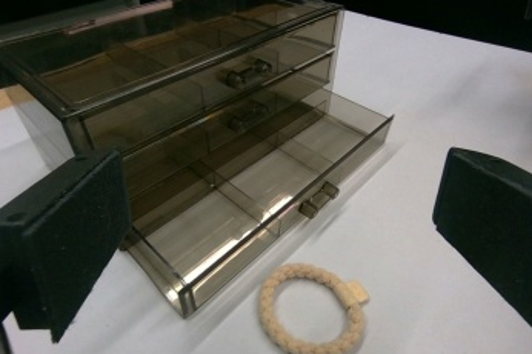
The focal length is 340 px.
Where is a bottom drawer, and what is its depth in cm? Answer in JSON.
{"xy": [257, 183], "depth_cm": 26.7}
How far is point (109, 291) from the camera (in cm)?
20.2
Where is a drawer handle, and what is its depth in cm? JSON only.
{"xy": [314, 203], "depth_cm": 23.1}
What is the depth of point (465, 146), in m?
0.304
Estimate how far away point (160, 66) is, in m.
0.222
